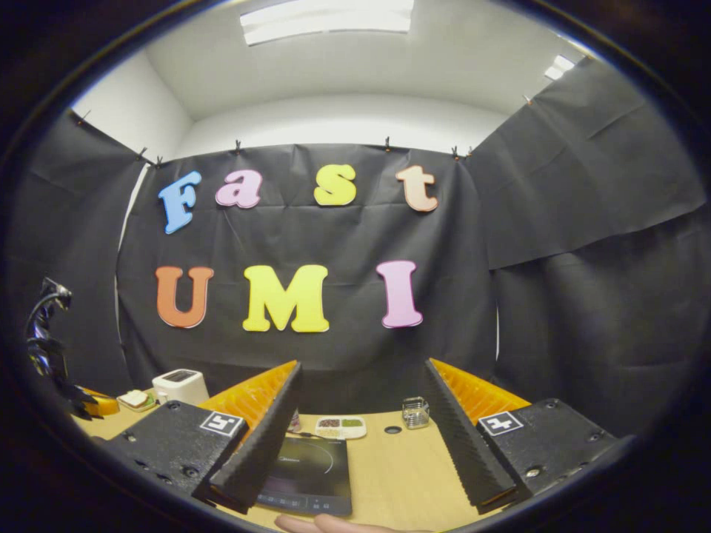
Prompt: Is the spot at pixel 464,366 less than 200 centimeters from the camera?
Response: yes

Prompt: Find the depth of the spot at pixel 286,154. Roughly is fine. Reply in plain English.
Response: Somewhere near 113 centimeters.

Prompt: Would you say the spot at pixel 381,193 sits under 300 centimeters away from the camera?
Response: yes

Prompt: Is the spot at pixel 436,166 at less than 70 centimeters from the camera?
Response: no

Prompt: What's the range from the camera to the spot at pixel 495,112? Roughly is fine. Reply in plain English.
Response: Roughly 198 centimeters from the viewpoint.

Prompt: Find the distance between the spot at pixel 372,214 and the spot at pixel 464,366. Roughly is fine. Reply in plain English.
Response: Looks like 86 centimeters.

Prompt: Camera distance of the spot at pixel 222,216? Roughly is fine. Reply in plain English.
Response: 100 centimeters or so.

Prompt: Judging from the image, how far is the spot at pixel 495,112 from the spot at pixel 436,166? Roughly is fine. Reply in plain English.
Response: roughly 226 centimeters

